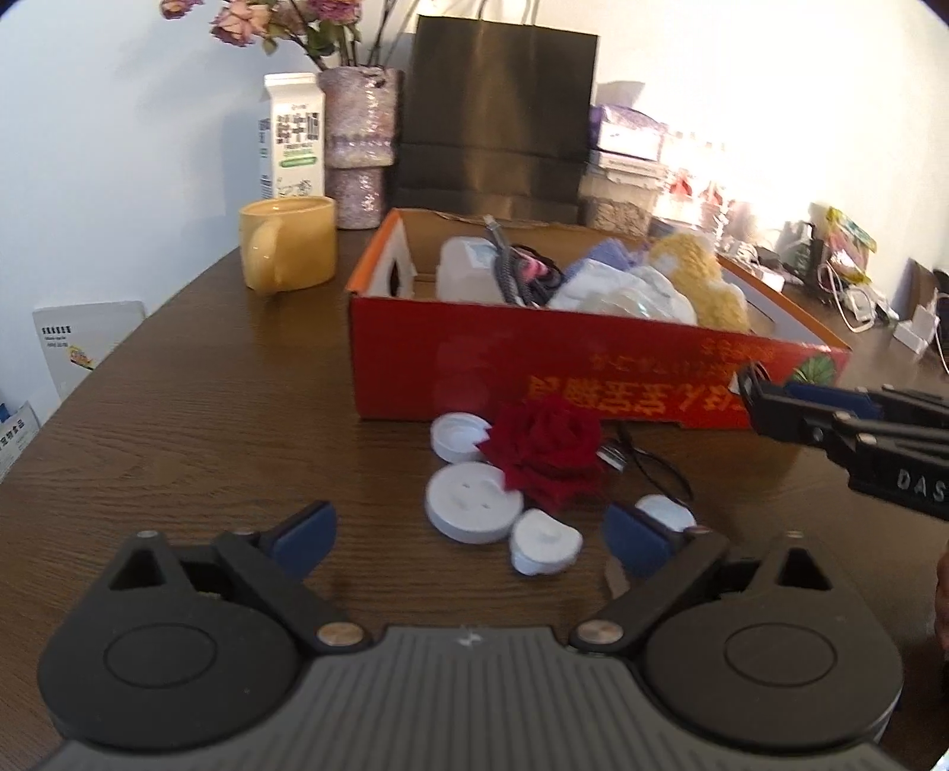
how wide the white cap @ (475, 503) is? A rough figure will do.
41 millimeters

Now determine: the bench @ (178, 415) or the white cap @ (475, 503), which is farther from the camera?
the bench

